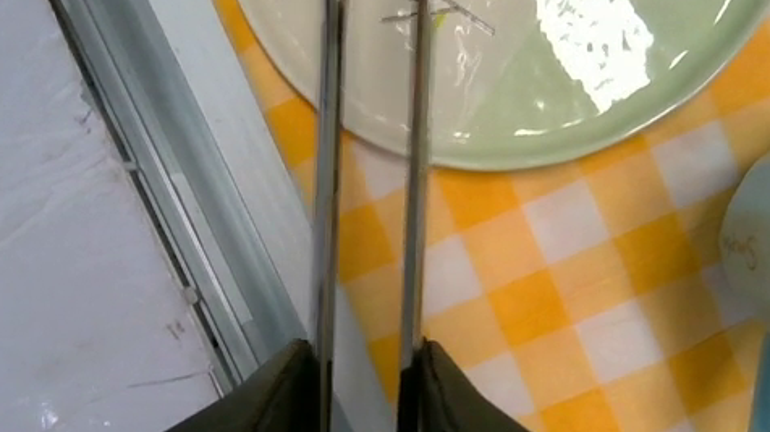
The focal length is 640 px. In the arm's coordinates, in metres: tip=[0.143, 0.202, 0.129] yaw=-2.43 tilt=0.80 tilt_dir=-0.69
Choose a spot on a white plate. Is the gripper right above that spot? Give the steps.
White plate: at (597, 15)
Spot straight below the gripper: (421, 297)
Gap right in the picture ≈ 0.062 m
Gap up in the picture ≈ 0.106 m
Picture right, in the arm's axes = (cos(yaw), sin(yaw)) = (cos(-2.43), sin(-2.43)) = (-0.757, -0.653)
Picture up, in the arm's axes = (-sin(yaw), cos(yaw)) = (0.653, -0.757)
Move = gap right · picture right + gap up · picture up = 0.062 · (-0.757, -0.653) + 0.106 · (0.653, -0.757) = (0.022, -0.121) m
New position = tip + move = (0.143, 0.202) + (0.022, -0.121) = (0.165, 0.081) m
Length of the move = √(0.022² + (-0.121)²) = 0.123 m
Lined up (within 0.02 m)? 0.123 ≥ 0.02, so no
